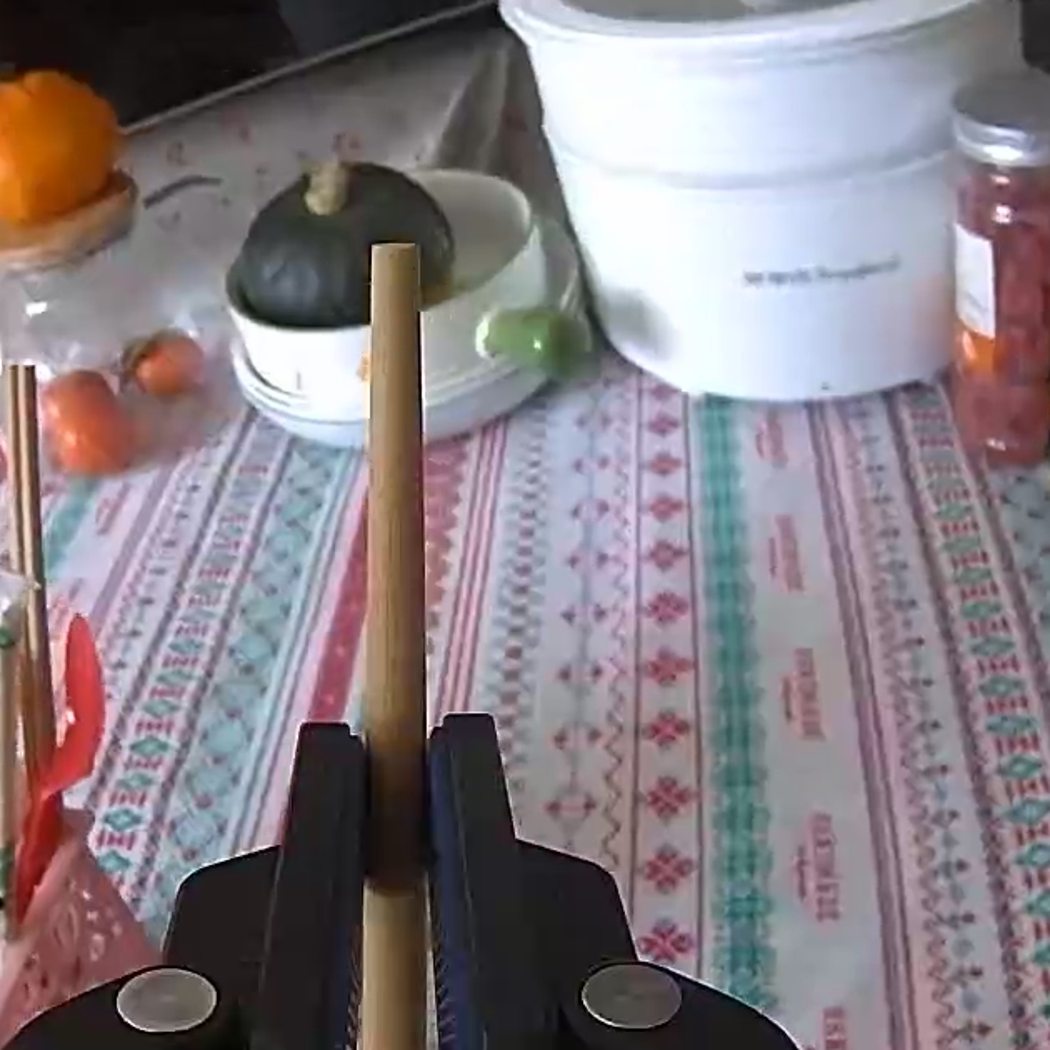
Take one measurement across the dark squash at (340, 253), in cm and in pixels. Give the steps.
Actual size ≈ 7.7 cm
Edge pixels: (340, 164), (340, 327)
Size in the image = 327 - 164 = 163 px
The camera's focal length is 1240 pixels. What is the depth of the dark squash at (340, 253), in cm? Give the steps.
Distance from the camera = focal length * actual size / size in the image = 1240 * 7.7 / 163 = 58.6 cm
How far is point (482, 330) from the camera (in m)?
0.539
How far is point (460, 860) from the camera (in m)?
0.098
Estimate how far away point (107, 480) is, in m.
0.619
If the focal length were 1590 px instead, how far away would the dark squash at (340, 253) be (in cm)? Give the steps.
Distance from the camera = focal length * actual size / size in the image = 1590 * 7.7 / 163 = 75.1 cm
